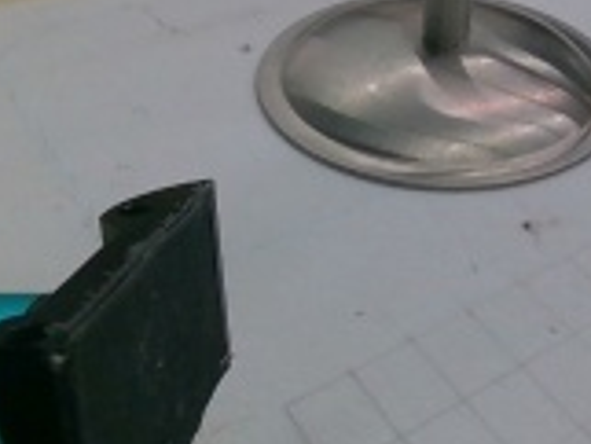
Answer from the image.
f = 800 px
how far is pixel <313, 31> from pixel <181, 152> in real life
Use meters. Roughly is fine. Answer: 0.09 m.
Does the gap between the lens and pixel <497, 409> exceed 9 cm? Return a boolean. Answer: True
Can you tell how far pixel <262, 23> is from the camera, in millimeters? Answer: 368 mm.
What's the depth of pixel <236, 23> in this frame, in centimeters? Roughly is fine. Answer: 37 cm.
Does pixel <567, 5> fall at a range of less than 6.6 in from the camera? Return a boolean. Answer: False
